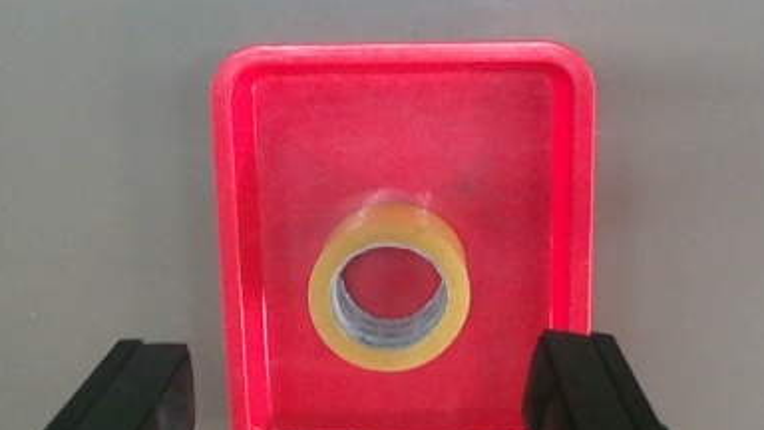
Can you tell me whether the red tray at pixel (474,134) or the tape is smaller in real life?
the tape
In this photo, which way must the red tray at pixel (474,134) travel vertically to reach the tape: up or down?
down
